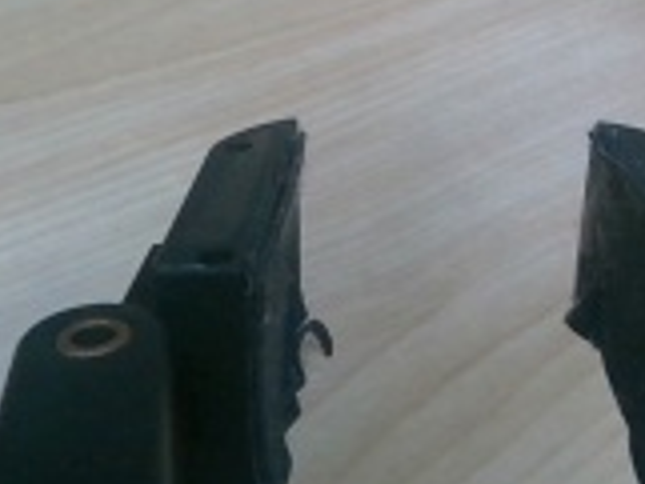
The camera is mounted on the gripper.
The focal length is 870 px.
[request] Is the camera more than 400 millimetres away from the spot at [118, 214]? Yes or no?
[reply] no
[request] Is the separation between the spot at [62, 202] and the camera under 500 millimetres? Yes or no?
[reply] yes
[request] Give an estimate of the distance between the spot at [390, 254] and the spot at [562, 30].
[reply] Straight line: 77 millimetres.
